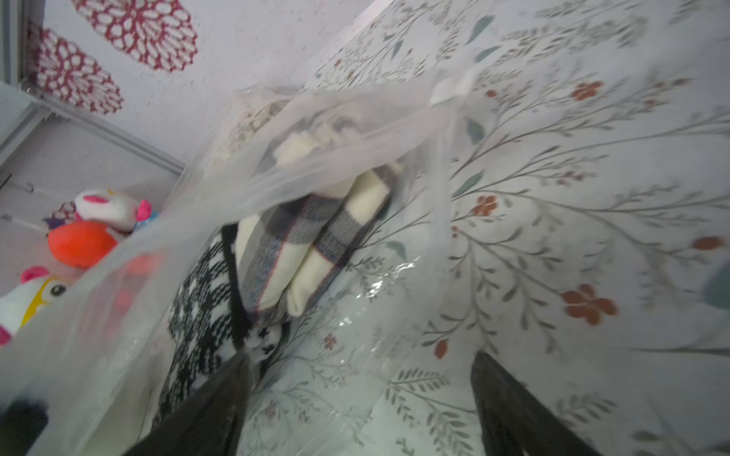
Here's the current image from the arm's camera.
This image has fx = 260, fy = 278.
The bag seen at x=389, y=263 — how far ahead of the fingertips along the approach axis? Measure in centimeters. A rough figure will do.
12
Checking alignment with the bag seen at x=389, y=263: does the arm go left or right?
right
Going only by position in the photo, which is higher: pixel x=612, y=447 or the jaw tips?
the jaw tips
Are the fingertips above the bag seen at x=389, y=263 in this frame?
no
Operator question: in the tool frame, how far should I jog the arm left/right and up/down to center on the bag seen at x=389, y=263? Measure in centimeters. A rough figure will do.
2 right / 4 down
